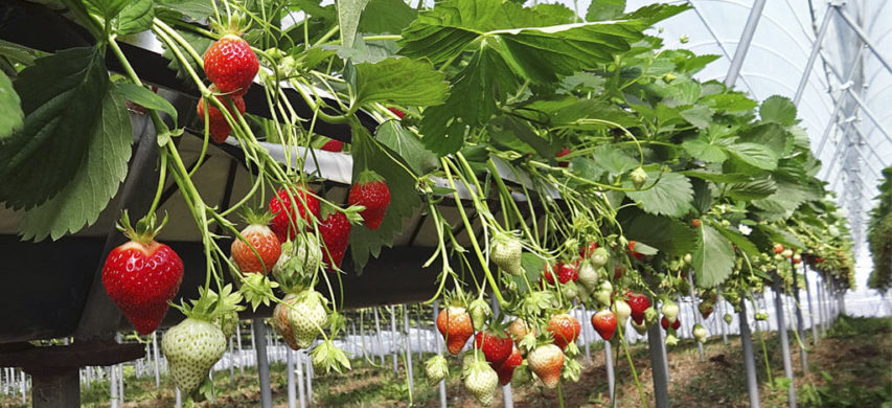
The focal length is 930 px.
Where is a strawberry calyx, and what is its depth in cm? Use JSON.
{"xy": [212, 304], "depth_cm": 41.5}
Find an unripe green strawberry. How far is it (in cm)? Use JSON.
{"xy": [192, 352], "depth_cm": 39.5}
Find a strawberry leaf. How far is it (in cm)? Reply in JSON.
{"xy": [88, 178], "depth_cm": 38.8}
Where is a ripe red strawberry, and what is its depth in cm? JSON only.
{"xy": [142, 275], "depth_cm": 41.0}
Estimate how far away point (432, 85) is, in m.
0.460
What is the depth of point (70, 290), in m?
0.559
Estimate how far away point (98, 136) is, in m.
0.388
